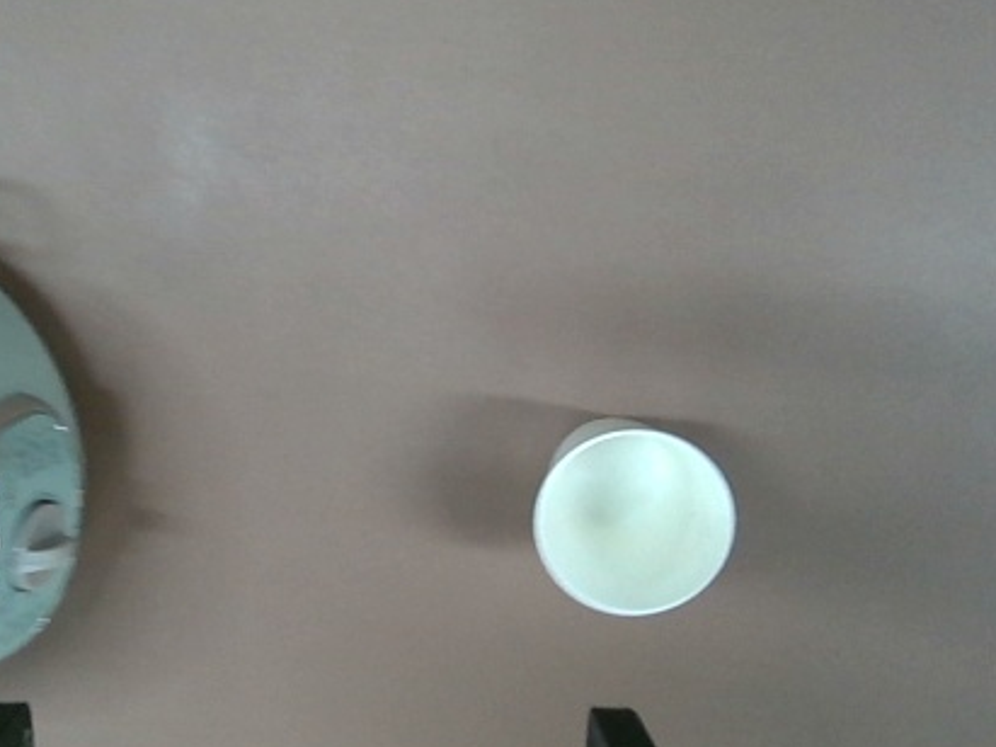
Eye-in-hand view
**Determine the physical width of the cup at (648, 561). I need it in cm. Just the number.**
7.8

